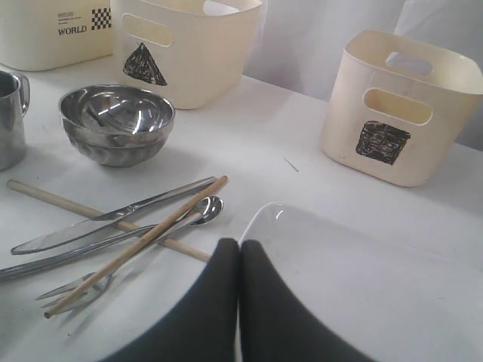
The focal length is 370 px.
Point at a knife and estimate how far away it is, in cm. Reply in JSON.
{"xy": [69, 234], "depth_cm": 33.2}
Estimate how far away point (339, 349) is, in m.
0.06
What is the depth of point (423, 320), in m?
0.32
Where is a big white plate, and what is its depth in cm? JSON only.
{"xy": [401, 303], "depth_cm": 33.4}
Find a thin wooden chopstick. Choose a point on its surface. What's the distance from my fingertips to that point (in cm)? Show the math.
Where the fingertips would meet: pixel (238, 263), depth ≈ 12.0 cm
Thin wooden chopstick: pixel (213, 188), depth ≈ 41.7 cm
Ahead = object depth − fingertip depth = 41.7 − 12.0 = 29.7 cm
Right of the fingertips ≈ -2.9 cm
Down from the fingertips ≈ -0.6 cm
Straight-line distance = √(ahead² + right² + down²) = √(29.7² + (-2.9)² + (-0.6)²) = 29.8 cm
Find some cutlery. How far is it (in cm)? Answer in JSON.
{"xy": [198, 216], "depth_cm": 37.3}
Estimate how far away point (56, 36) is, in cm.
58.4
